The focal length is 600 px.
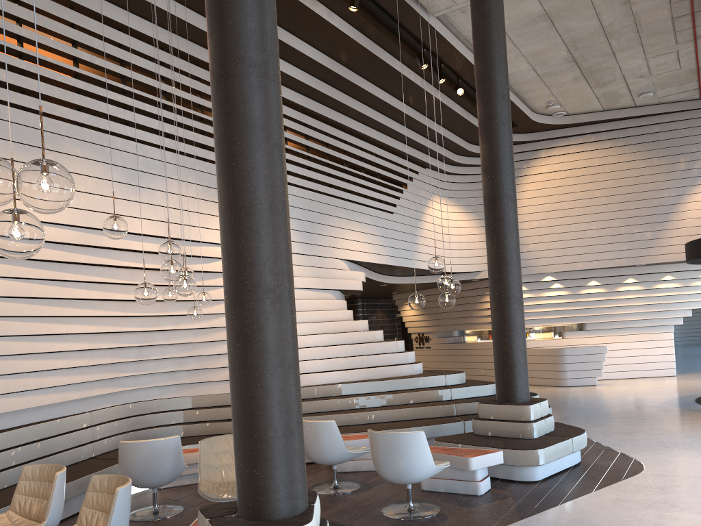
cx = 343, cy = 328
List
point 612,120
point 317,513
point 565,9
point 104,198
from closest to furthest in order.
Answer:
point 317,513, point 104,198, point 565,9, point 612,120

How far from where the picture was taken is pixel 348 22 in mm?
8446

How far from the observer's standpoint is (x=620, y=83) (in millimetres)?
11850

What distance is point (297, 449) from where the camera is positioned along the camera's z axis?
3.14 meters

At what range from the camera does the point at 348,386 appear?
8.46 m

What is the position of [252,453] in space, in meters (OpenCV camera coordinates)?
(-0.46, 0.64, 3.06)

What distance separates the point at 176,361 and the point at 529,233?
9.58m

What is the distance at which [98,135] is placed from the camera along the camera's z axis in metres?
6.40

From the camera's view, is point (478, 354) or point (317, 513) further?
point (478, 354)

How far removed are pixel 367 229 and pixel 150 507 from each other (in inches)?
266

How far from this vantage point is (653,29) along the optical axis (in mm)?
9688

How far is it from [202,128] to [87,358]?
3.23 meters

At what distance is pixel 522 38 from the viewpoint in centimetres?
970

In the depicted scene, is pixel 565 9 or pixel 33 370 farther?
pixel 565 9

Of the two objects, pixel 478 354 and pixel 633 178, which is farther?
pixel 478 354

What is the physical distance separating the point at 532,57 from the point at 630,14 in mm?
1665

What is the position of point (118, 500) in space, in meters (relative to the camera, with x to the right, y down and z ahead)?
(-1.40, 1.07, 3.75)

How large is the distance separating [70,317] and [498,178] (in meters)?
4.90

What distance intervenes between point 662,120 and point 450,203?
4867mm

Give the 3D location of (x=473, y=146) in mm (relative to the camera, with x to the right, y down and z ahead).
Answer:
(3006, -4197, 13968)

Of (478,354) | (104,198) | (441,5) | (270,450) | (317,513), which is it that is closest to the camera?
(270,450)

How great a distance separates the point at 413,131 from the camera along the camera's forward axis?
12198 millimetres

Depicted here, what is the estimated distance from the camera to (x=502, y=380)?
270 inches
